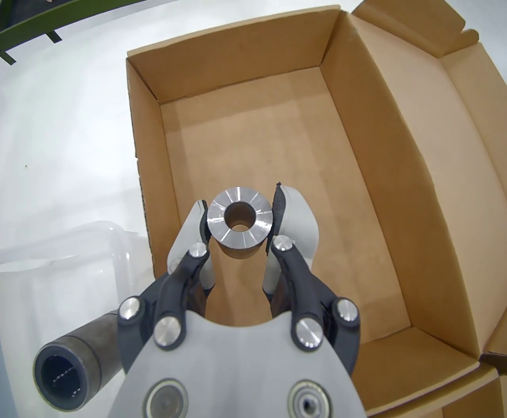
Q: How much jaw opening does the metal bushing require?
A) 80 millimetres
B) 37 millimetres
A: B
